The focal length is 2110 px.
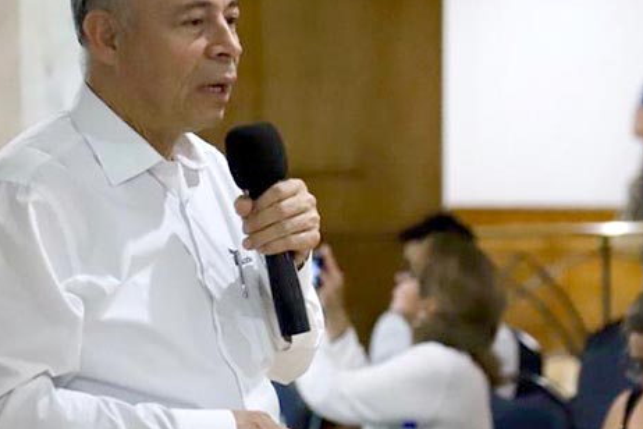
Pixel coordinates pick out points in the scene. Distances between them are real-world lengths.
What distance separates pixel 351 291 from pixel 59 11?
4.09 ft

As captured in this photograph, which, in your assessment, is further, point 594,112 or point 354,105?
point 594,112

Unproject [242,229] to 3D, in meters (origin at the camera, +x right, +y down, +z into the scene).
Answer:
(-0.09, 0.02, 2.48)

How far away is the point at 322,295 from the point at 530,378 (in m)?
0.61

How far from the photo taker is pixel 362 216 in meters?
6.61

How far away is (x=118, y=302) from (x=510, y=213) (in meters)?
11.3

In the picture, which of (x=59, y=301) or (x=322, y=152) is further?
(x=322, y=152)

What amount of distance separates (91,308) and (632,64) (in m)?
10.9

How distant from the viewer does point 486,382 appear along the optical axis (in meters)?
5.22

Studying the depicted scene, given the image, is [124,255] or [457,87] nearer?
[124,255]

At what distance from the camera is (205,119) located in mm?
2414

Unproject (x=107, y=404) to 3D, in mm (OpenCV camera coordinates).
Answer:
(-231, 206, 2302)

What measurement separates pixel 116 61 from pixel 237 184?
0.21 meters

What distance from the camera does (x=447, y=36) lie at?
1370 cm

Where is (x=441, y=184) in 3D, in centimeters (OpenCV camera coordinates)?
(39, -10, 683)

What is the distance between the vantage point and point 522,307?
12.6 metres

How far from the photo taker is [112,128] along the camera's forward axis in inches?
95.1

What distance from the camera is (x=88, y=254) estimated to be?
2353 mm

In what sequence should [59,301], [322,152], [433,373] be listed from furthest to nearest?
1. [322,152]
2. [433,373]
3. [59,301]

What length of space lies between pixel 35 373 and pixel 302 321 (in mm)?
328

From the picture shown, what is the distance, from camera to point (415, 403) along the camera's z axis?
5091 millimetres

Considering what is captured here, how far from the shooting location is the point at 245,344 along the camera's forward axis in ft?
8.08

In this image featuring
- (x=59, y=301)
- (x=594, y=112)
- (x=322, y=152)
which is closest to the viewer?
(x=59, y=301)
